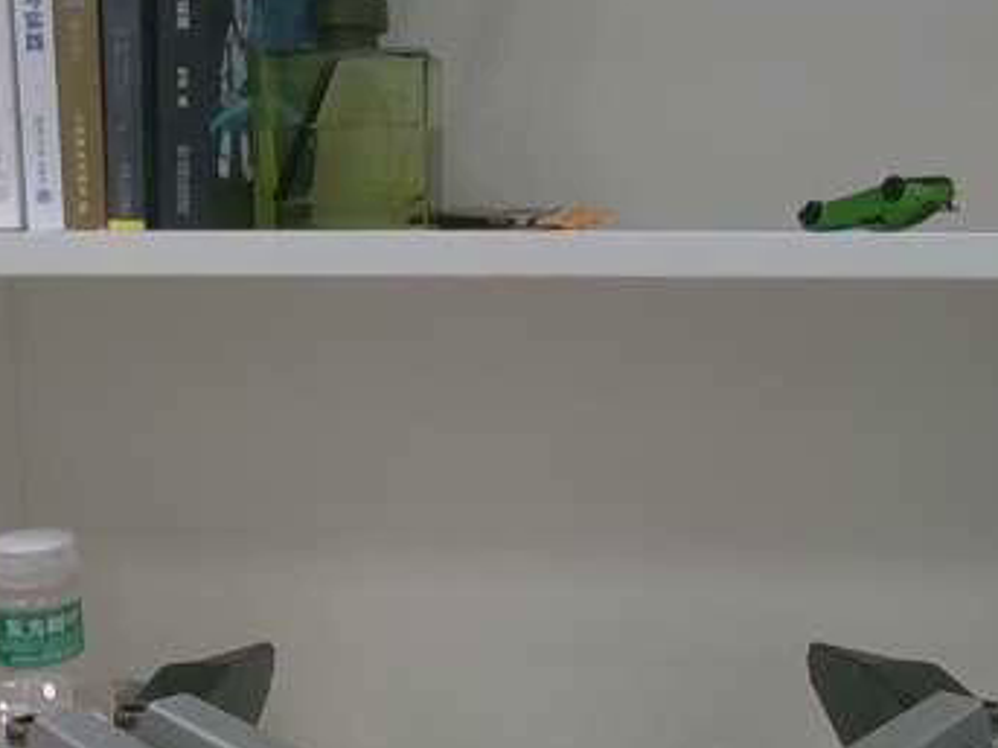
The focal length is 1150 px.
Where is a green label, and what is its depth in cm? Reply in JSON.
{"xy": [24, 635], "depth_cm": 52.9}
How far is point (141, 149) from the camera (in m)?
0.520
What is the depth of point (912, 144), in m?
0.686
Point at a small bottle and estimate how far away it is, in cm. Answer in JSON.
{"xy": [347, 109], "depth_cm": 57.4}
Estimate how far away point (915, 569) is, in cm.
72.2
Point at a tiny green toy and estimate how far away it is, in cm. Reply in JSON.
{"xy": [897, 205], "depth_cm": 58.0}
